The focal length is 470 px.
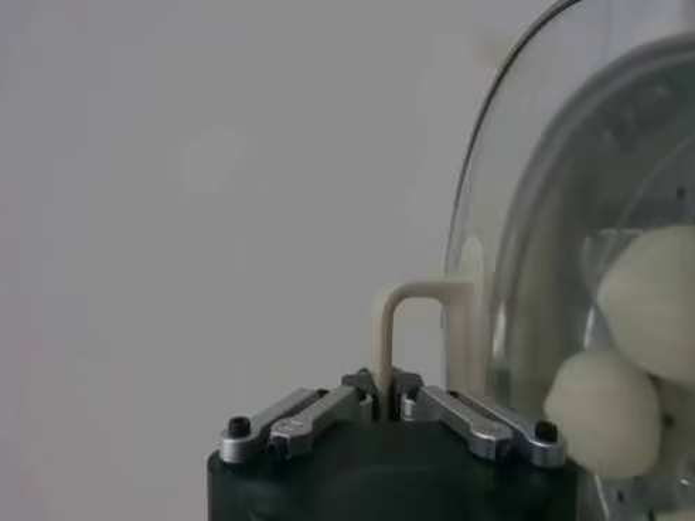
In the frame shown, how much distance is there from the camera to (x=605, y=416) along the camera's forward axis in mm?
243

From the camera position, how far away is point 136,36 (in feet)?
1.747

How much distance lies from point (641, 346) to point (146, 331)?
0.489 meters

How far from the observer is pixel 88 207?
530mm

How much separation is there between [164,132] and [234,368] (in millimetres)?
282

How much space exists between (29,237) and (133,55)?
0.770 ft

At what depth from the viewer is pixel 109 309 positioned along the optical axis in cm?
53.0

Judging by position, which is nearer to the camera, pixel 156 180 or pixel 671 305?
pixel 671 305

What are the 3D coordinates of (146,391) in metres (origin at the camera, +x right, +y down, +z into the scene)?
(-0.228, 0.149, 0.534)

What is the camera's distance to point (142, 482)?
53.4 cm

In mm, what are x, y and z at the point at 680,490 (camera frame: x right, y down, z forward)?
(174, 120, 235)

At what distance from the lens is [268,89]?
1.778 feet

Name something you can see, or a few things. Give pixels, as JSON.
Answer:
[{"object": "cover", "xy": [544, 184]}]

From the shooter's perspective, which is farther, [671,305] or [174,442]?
[174,442]

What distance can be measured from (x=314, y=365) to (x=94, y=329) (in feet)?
0.825

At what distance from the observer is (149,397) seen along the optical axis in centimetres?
53.5

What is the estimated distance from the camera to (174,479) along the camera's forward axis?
1.763ft
